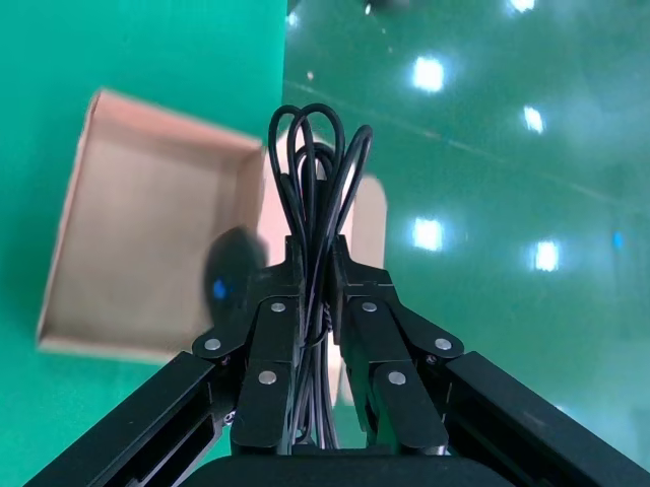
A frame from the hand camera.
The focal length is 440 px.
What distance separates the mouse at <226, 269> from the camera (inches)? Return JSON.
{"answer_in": 17.2}
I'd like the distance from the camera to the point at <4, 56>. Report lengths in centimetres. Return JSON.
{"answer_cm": 37.2}
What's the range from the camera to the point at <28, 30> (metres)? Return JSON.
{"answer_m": 0.386}
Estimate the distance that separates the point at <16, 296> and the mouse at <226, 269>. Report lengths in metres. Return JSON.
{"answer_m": 0.184}
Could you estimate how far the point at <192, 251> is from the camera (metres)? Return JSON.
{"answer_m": 0.422}
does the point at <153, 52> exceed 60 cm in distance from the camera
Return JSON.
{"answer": false}
